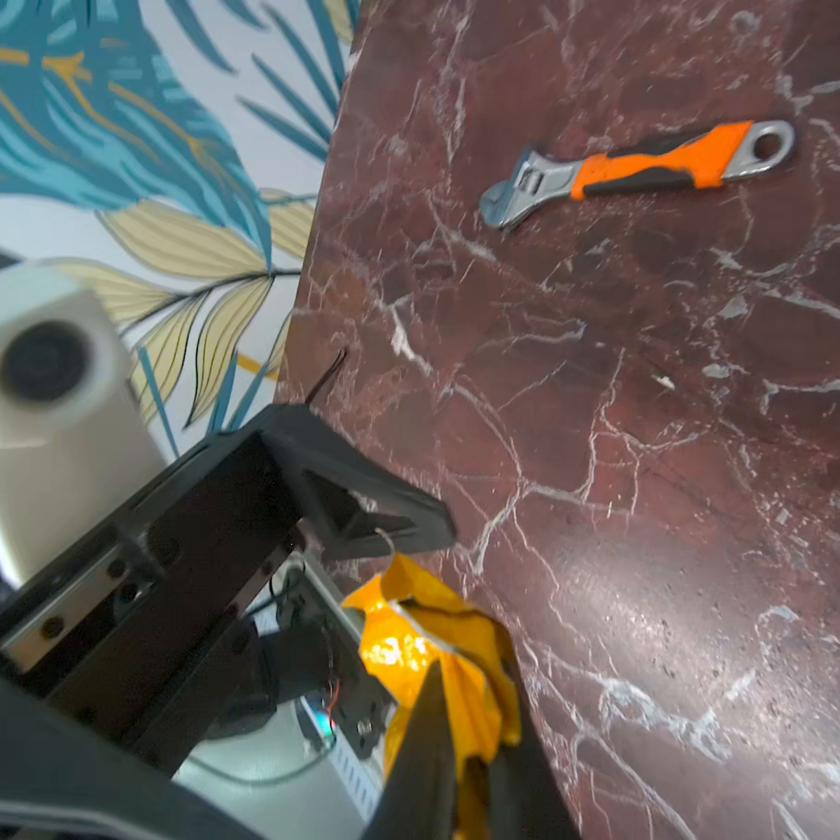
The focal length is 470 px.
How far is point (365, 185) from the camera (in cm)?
50.1
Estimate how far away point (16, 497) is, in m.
0.13
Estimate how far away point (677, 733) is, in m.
0.26
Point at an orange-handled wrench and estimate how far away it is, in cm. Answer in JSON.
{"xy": [731, 152], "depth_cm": 24.3}
